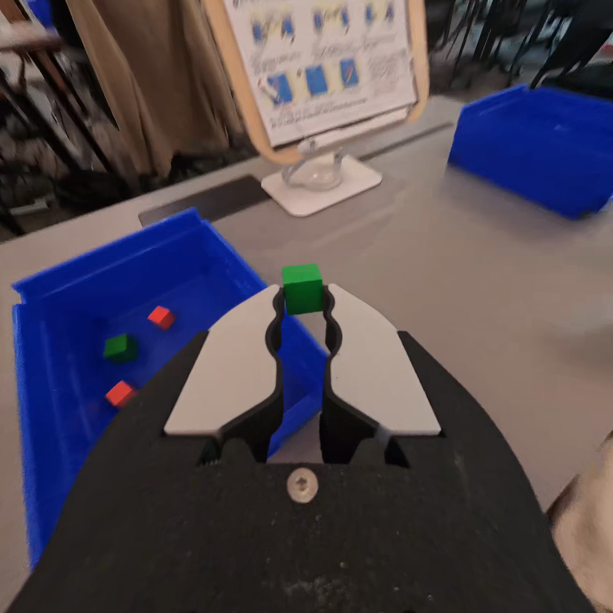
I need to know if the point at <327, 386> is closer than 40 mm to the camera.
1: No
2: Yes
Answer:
1: No
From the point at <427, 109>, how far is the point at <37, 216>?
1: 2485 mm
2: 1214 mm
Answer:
1: 2485 mm
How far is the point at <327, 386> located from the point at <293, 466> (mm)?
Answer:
25 mm.
